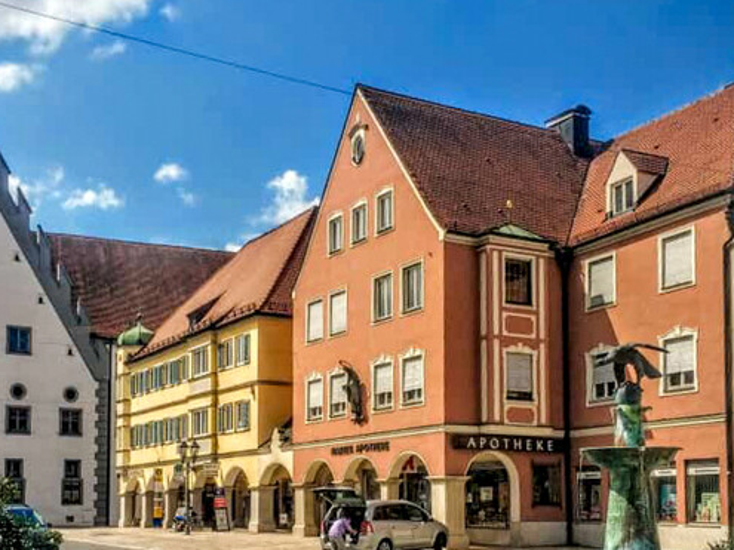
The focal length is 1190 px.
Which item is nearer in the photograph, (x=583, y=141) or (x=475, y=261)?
(x=475, y=261)

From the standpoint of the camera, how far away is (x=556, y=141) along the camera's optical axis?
46.7 meters

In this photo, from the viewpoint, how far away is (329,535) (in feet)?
104

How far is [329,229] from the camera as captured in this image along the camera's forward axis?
154 feet

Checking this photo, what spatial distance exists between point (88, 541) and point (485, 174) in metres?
21.6

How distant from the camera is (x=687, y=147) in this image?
38.0 m

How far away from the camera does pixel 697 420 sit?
33.5 m

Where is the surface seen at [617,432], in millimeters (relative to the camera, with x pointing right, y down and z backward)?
(5189, 3261, -24784)

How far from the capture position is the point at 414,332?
40.2 metres

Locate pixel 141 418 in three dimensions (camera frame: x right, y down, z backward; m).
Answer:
(-12.71, 8.11, -66.57)

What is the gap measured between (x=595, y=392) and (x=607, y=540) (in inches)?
563

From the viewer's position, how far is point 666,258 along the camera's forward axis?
3563 centimetres

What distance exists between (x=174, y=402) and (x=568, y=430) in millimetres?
27606

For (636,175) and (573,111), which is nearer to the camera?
(636,175)

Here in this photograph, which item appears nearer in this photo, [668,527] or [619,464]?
[619,464]

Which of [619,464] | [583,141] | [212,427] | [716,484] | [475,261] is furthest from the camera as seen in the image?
[212,427]

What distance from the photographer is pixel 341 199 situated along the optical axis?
151 feet

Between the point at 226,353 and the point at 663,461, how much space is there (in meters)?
33.3

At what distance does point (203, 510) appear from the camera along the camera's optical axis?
192ft

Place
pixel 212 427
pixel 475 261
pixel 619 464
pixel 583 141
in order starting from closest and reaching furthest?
pixel 619 464 → pixel 475 261 → pixel 583 141 → pixel 212 427

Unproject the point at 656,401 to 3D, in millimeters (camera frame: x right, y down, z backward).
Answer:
(8530, 3727, -35366)

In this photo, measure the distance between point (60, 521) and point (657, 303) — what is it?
4870 centimetres

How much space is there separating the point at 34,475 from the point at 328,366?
34.1m
